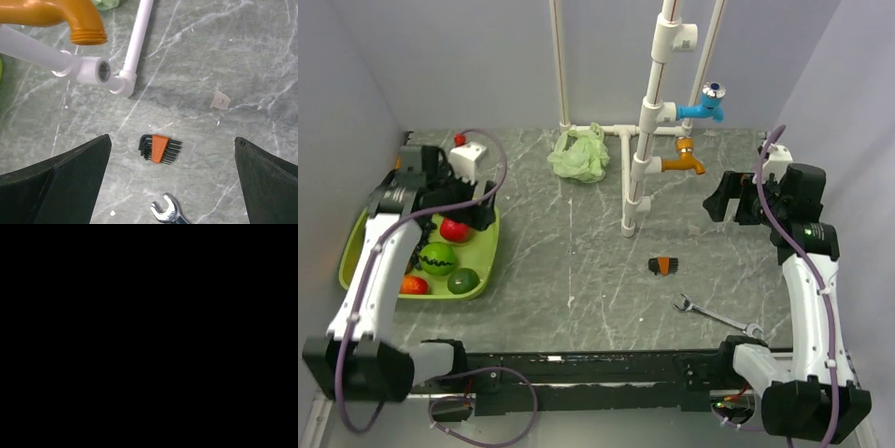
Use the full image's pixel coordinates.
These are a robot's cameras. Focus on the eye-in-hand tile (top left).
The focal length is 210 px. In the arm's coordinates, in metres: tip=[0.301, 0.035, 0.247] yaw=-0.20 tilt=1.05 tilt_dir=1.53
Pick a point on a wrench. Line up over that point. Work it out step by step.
Wrench: pixel (171, 215)
Going straight down, the gripper lands at: (213, 144)
Offset right in the image ≈ -0.077 m
Offset up in the image ≈ -0.124 m
Image right, in the arm's axes = (cos(yaw), sin(yaw)) = (cos(-0.20), sin(-0.20)) = (0.980, -0.199)
Image up, in the arm's axes = (-sin(yaw), cos(yaw)) = (0.199, 0.980)
Move = offset right * image right + offset up * image up = -0.077 * (0.980, -0.199) + (-0.124) * (0.199, 0.980) = (-0.100, -0.106) m
Target = tip + move = (0.301, 0.035) + (-0.100, -0.106) = (0.201, -0.071) m
Length of the move = sqrt((-0.100)^2 + (-0.106)^2) = 0.146 m
Lined up before moving (within 0.02 m)? 0.146 >= 0.02, so no
